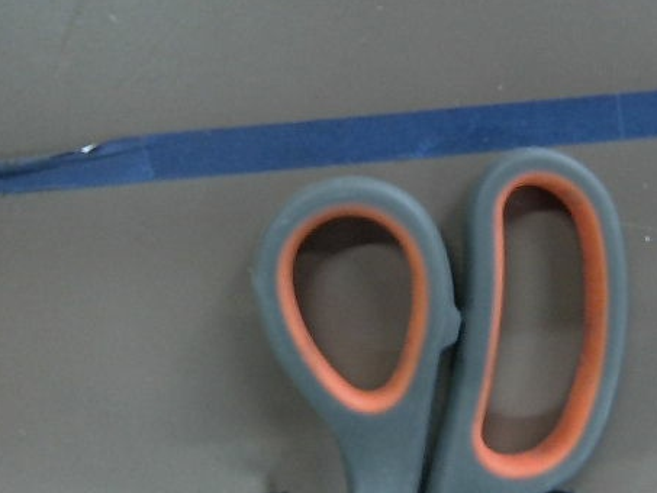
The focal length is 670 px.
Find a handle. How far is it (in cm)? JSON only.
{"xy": [476, 476], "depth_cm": 14.2}
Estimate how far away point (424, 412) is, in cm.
14.3
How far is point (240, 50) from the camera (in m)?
0.143
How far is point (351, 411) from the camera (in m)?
0.144
